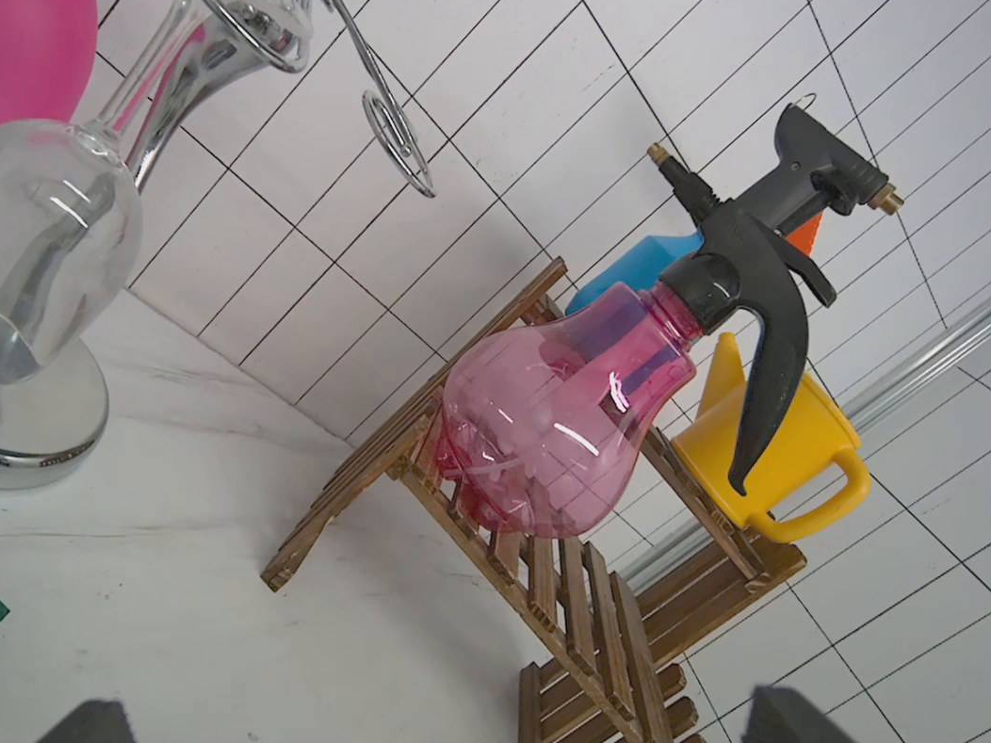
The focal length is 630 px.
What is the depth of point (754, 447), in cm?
39.4
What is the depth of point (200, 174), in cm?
53.7
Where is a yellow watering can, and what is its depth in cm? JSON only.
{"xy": [818, 439], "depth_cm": 50.0}
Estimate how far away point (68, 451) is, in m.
0.38
